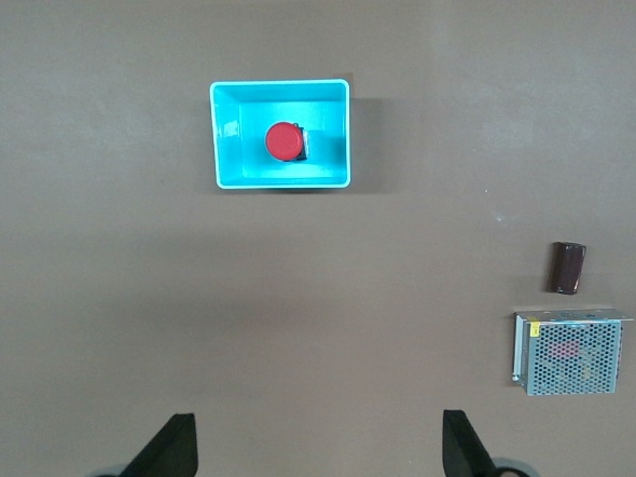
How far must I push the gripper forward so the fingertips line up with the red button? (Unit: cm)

28.1

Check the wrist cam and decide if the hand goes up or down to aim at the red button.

up

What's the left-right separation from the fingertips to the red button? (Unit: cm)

left by 5.6

